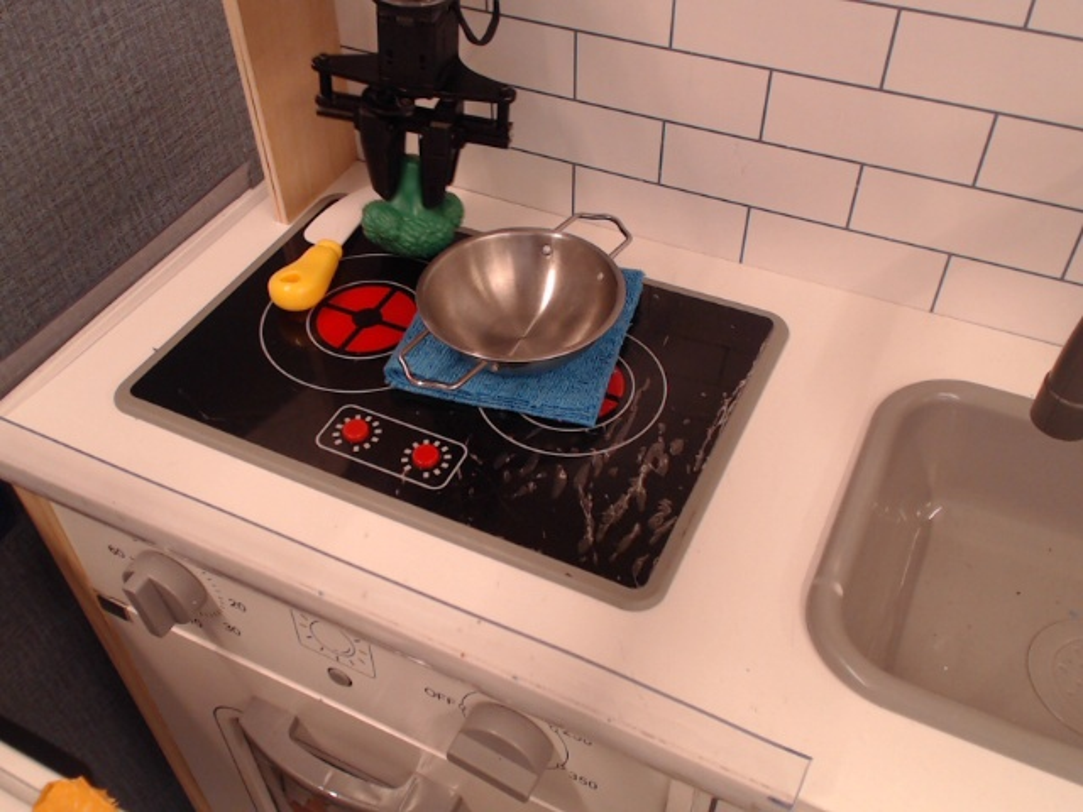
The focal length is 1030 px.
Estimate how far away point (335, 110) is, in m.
0.52
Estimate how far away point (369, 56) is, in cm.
51.6
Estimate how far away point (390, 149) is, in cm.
53.0
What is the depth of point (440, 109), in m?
0.51
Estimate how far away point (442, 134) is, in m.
0.51
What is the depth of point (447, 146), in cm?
51.3
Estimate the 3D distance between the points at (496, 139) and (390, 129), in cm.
5.5
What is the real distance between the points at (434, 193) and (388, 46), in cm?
8.0
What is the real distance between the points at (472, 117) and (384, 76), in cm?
4.8
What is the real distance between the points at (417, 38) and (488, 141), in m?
0.06
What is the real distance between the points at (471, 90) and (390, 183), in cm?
7.2
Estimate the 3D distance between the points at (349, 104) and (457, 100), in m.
0.06
